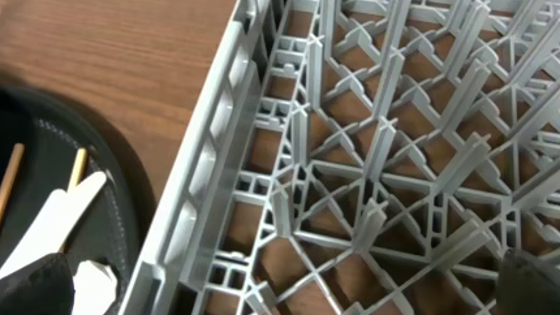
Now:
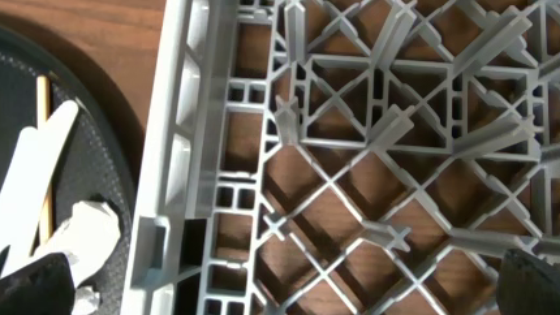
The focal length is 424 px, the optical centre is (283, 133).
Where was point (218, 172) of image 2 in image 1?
[215, 251]
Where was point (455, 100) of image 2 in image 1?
[435, 215]
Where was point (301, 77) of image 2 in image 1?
[301, 177]
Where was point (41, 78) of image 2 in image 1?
[81, 150]
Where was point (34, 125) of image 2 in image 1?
[64, 188]
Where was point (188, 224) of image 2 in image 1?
[180, 289]
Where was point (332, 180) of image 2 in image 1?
[317, 270]
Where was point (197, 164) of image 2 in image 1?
[198, 238]
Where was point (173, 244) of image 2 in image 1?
[164, 300]
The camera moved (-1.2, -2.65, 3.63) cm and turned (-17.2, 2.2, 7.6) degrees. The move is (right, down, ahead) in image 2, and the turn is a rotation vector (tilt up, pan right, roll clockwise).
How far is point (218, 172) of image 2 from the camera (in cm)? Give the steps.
Same point in image 1: (215, 251)
Lens distortion: small
With the camera's turn undone = (215, 251) rotated by (17.2, -2.2, -7.6) degrees = (209, 130)
Parallax in y = 130 − 172 = -42 px
Pixels from centre = 130 − 133 = -3 px
Depth = (focal length × move down − pixels from centre × move ahead) ÷ parallax = (424 × (-2.65) − (-3) × 3.63) ÷ (-42) = (-1123.6 − (-10.89)) ÷ (-42) = -1112.71 ÷ (-42) = 26.5 cm
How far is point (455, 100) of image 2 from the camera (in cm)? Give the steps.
Same point in image 1: (435, 215)
Lens distortion: small
With the camera's turn undone = (435, 215) rotated by (17.2, -2.2, -7.6) degrees = (417, 67)
Parallax in x = 417 − 455 = -38 px
Pixels from centre = 417 − 283 = 134 px
Depth = (focal length × move right − pixels from centre × move ahead) ÷ parallax = (424 × (-1.2) − 134 × 3.63) ÷ (-38) = (-508.8 − 486.42) ÷ (-38) = -995.22 ÷ (-38) = 26.2 cm
